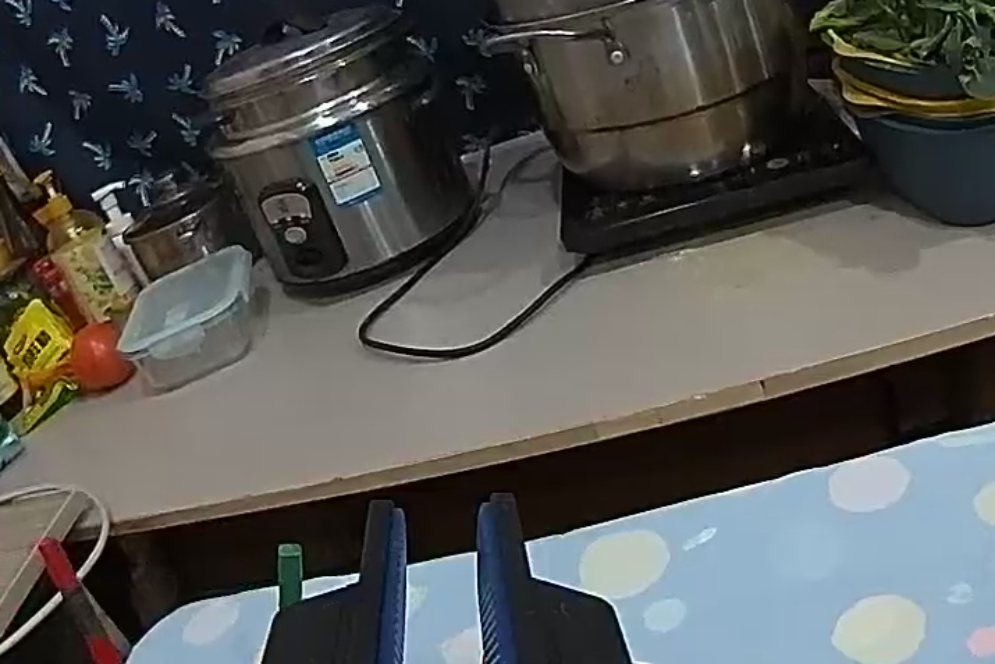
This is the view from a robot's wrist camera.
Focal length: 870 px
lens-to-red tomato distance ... 921 millimetres.
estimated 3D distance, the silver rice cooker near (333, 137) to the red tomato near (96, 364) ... 376 millimetres.
